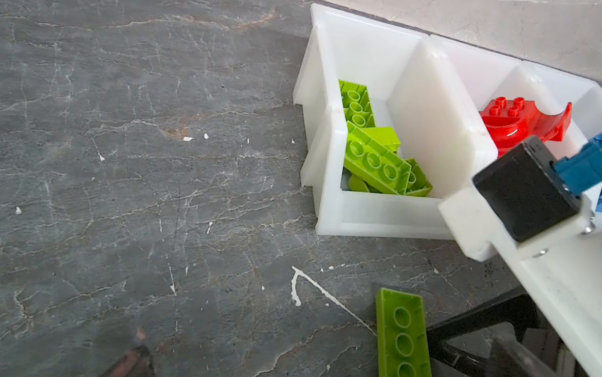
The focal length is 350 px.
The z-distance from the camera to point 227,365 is 7.9 inches.
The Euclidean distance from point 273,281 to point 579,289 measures 6.5 inches.
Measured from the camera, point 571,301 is 5.0 inches away.
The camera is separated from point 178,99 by 11.8 inches.
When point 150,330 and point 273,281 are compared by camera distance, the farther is point 273,281.
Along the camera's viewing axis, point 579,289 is 5.2 inches out.
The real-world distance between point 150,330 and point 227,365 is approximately 1.8 inches.
